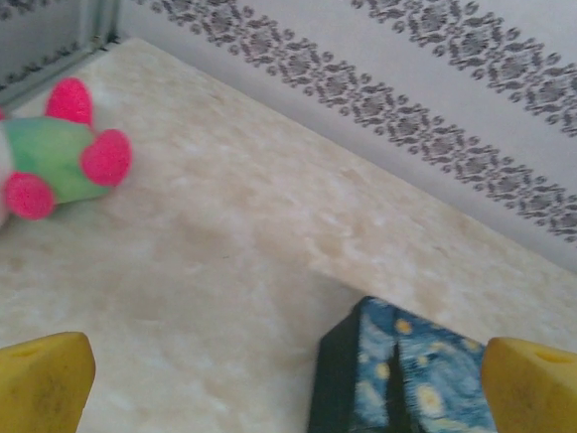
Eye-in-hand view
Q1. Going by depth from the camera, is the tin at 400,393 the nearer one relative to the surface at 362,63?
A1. yes

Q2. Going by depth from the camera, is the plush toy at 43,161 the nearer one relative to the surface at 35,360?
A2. no

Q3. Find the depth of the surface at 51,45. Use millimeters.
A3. approx. 489 mm

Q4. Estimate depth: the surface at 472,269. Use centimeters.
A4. approx. 53.0 cm

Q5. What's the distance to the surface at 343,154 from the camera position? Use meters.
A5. approx. 0.575 m

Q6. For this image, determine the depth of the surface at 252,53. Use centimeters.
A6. approx. 54.4 cm

